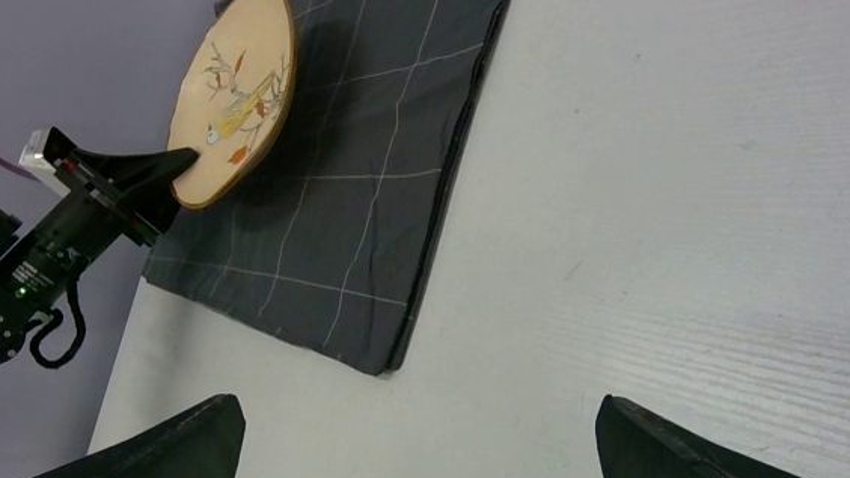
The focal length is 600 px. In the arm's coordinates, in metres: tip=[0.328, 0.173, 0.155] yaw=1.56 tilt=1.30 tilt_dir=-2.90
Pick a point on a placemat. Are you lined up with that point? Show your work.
Placemat: pixel (360, 192)
Spot straight below the gripper: (660, 459)
Error right in the picture: about -0.193 m
Error up in the picture: about 0.213 m
Picture right, in the arm's axes = (cos(yaw), sin(yaw)) = (cos(1.56), sin(1.56)) = (0.011, 1.000)
Picture up, in the arm's axes = (-sin(yaw), cos(yaw)) = (-1.000, 0.011)
Move = error right * picture right + error up * picture up = -0.193 * (0.011, 1.000) + 0.213 * (-1.000, 0.011) = (-0.215, -0.191) m
New position = tip + move = (0.328, 0.173) + (-0.215, -0.191) = (0.113, -0.018) m
Length of the move = sqrt((-0.215)^2 + (-0.191)^2) = 0.288 m
Lined up (within 0.02 m)? 0.288 >= 0.02, so no
